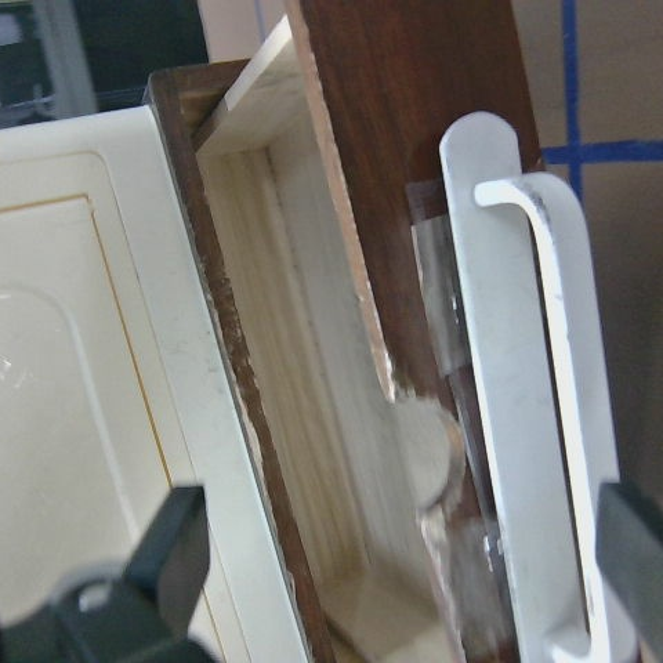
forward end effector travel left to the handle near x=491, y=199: 0.04 metres
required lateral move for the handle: Right
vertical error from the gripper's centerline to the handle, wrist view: 0.07 metres up
